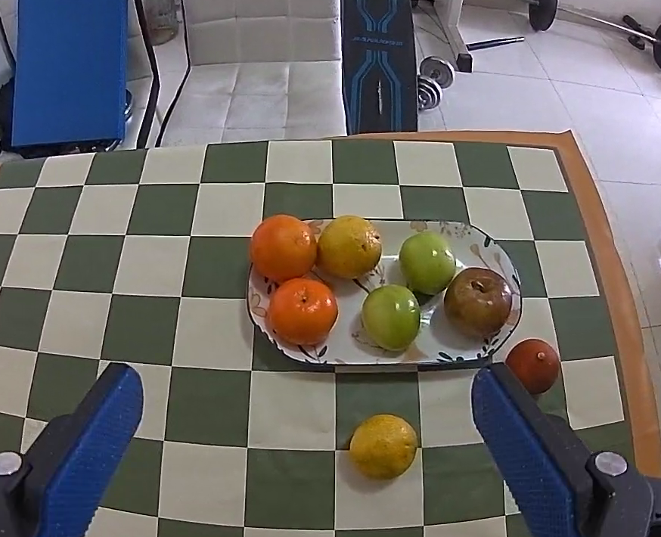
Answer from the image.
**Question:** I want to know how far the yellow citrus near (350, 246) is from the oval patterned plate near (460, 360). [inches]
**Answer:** ~5.7 inches

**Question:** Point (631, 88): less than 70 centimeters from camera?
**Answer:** No

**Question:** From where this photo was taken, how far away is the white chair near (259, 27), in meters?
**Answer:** ~1.000 meters

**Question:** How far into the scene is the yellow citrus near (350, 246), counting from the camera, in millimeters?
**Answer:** ~419 millimeters

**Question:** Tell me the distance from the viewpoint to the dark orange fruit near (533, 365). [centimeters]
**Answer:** ~38.3 centimeters

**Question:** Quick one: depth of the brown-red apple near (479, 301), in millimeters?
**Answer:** ~395 millimeters

